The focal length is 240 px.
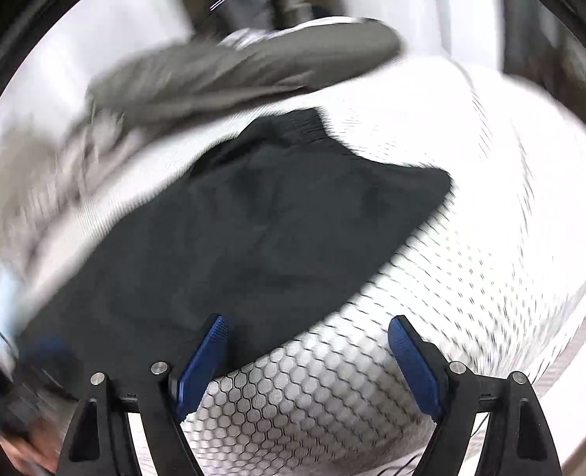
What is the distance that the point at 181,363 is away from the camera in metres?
0.07

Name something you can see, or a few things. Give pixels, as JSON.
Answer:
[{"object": "white mattress cover", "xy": [493, 221]}]

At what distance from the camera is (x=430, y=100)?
0.31 metres

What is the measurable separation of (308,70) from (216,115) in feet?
0.84

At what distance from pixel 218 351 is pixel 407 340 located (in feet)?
0.26

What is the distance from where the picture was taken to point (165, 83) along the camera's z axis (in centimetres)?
41.9

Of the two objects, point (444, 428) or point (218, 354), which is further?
point (218, 354)

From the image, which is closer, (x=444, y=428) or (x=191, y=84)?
(x=444, y=428)

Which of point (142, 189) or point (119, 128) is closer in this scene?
point (142, 189)

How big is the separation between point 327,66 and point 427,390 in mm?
541

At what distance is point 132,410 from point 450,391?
10.5 cm

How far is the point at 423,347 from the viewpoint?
79mm

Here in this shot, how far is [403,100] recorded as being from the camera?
326 millimetres

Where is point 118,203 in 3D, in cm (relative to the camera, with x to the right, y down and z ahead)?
(-37.7, -8.1, 41.5)

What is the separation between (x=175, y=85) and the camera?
0.42 metres

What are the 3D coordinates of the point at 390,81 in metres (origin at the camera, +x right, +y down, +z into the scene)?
(0.200, -0.336, 0.400)

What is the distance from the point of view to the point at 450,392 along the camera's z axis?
0.180 feet

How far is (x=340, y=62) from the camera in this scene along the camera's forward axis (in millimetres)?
406
